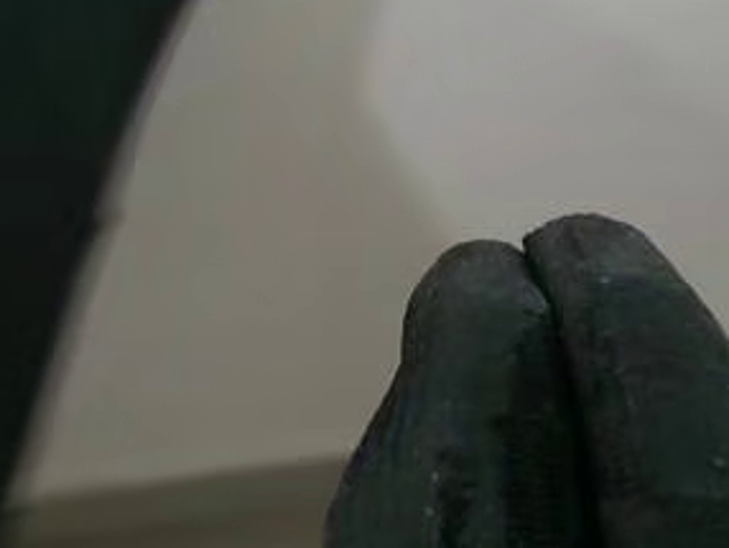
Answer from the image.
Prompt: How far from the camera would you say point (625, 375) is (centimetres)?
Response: 7

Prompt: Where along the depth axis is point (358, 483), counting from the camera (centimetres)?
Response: 7

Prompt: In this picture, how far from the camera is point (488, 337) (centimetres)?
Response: 7

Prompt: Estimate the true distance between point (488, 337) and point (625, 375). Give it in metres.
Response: 0.01

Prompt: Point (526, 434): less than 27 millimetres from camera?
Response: No

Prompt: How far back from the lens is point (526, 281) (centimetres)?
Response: 9

